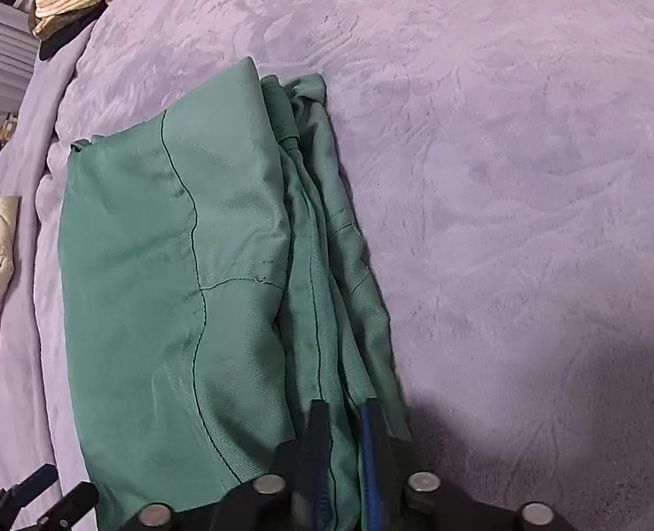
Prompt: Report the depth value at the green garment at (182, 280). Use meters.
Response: 0.175 meters

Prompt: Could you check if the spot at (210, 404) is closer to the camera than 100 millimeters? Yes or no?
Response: no

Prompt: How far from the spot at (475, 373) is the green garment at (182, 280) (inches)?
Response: 5.5 inches

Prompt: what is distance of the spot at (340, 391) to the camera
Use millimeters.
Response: 134 millimeters

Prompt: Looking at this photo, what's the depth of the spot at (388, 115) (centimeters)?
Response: 16.8 centimeters

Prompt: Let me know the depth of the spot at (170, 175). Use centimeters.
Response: 18.3 centimeters

